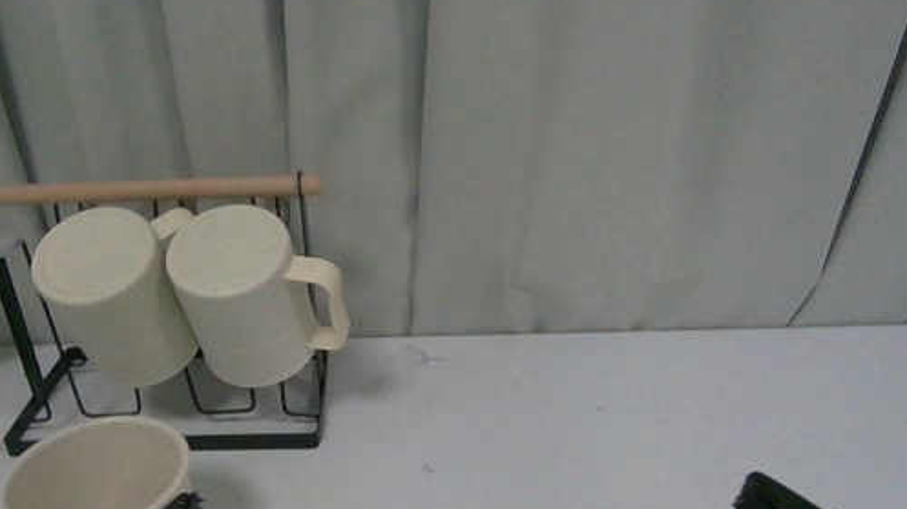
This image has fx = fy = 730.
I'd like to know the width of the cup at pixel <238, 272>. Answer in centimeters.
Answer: Approximately 8.9 cm.
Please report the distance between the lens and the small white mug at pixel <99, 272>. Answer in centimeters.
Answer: Approximately 41.7 cm.
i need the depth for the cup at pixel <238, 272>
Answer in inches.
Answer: Approximately 16.3 in.
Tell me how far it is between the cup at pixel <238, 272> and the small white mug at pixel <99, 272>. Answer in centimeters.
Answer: Approximately 8.1 cm.
